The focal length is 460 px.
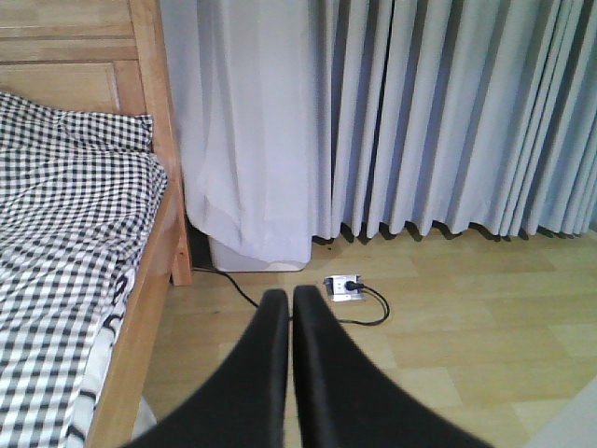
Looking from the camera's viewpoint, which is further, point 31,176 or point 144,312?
point 31,176

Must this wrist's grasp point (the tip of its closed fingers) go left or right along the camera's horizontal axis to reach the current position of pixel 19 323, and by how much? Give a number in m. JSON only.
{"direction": "left", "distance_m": 0.359}

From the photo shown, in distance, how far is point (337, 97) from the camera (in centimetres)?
150.7

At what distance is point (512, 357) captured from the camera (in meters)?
1.318

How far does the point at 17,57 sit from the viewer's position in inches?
46.25

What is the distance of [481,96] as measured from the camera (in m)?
1.553

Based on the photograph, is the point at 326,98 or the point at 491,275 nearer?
the point at 326,98

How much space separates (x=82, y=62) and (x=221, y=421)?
51.53 inches

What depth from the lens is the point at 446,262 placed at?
1.699 metres

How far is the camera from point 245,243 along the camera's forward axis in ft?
4.893

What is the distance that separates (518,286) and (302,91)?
0.987 metres

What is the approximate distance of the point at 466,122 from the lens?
162.0cm

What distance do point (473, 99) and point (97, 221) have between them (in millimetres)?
1262

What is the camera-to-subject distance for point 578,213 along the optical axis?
1.761 meters

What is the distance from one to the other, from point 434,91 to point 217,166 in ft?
2.492

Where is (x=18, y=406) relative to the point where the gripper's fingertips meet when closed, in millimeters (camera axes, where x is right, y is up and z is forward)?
(-312, -203, 414)

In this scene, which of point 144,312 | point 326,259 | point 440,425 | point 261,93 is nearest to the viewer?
point 440,425

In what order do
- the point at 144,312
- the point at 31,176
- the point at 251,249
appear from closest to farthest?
the point at 144,312 < the point at 31,176 < the point at 251,249

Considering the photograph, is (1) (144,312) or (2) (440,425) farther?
(1) (144,312)

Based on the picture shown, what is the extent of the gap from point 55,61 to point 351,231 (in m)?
1.180

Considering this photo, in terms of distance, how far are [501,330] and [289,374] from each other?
72.4 cm

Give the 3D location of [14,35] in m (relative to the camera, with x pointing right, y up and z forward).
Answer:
(-0.682, 0.419, 1.152)

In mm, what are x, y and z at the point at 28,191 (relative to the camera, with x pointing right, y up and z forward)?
(-572, 28, 1020)

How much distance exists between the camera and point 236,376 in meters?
0.078

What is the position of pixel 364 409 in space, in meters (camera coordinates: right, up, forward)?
(0.011, -0.030, 0.068)

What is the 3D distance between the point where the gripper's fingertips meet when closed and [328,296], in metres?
1.443

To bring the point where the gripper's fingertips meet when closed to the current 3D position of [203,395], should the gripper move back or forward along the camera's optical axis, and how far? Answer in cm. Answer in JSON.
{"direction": "back", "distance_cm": 4.9}
